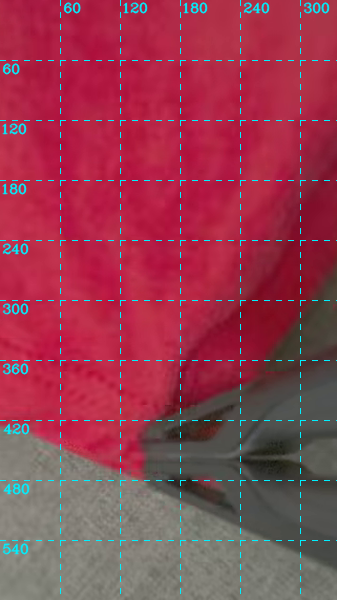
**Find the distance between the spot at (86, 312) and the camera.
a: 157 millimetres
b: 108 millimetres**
b

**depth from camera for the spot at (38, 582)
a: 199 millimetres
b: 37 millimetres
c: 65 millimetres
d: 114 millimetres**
d

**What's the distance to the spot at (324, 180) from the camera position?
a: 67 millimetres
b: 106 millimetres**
b

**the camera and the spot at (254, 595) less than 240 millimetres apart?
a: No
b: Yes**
b

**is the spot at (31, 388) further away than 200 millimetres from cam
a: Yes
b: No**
b

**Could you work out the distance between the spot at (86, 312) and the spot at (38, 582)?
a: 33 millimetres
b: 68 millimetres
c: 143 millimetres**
b

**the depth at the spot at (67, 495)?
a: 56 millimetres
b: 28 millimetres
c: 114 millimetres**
c

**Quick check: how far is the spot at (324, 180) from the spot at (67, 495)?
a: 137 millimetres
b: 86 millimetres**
b

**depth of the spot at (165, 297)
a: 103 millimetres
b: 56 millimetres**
a

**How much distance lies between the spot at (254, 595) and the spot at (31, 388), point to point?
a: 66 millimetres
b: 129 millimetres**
a

